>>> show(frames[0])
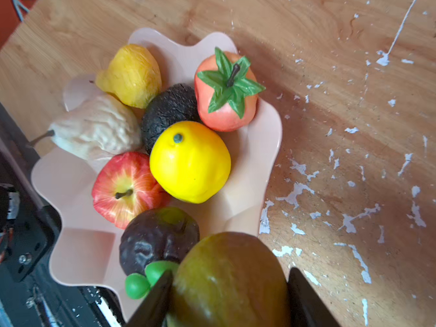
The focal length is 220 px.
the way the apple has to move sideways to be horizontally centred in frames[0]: right.
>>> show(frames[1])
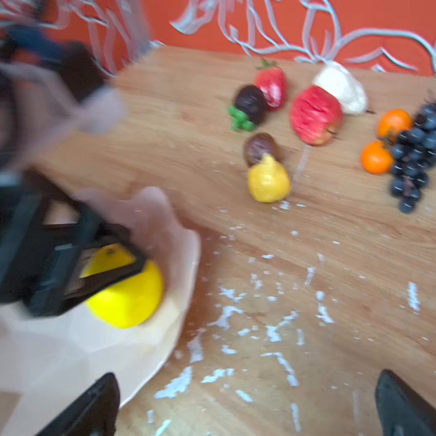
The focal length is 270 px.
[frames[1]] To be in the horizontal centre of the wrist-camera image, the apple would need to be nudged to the left.
